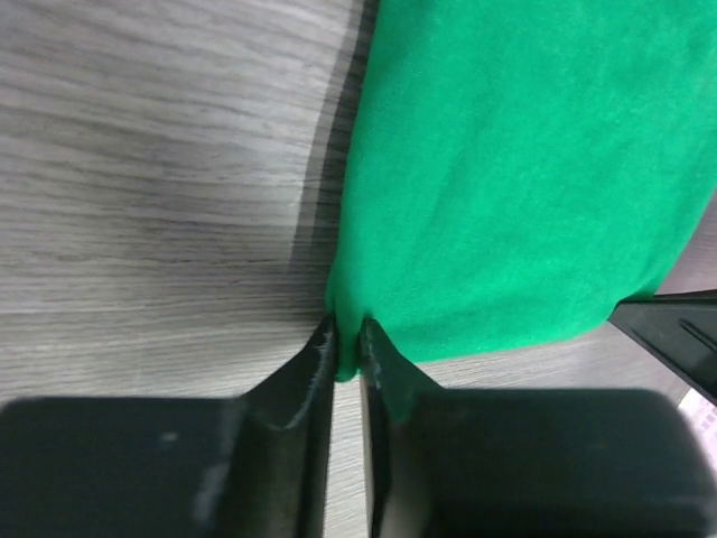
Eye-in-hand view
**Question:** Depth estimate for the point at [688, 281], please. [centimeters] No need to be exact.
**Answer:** 33

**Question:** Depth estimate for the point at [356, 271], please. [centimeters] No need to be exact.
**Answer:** 14

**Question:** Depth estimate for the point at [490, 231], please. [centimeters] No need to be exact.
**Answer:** 17

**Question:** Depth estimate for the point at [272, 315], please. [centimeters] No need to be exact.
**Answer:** 14

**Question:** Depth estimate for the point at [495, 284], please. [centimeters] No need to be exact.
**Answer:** 18

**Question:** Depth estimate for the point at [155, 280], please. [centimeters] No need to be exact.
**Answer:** 11

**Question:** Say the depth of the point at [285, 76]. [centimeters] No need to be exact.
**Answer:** 10

